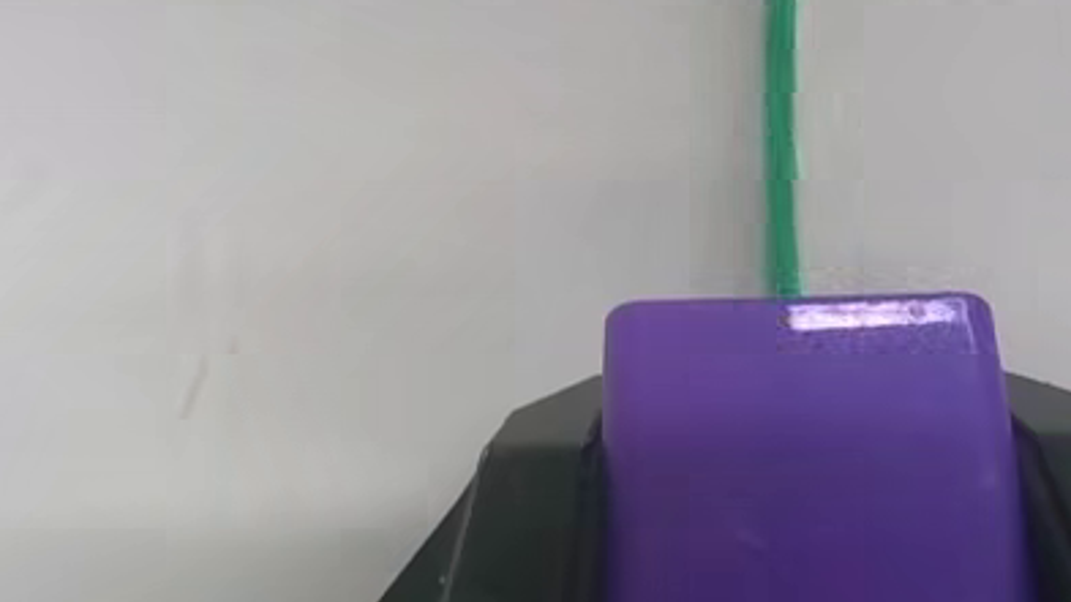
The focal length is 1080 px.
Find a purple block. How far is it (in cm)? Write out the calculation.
Pixel: (816, 494)
Endpoints: (612, 509), (1018, 499)
Size in the image = √((1018 − 612)² + (509 − 499)²) = 406 px
Real size ≈ 2.8 cm
Depth = focal length × real size / size in the image = 1080 × 2.8 / 406 = 7.4 cm
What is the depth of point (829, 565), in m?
0.07
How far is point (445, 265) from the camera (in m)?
0.11
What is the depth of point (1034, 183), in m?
0.11
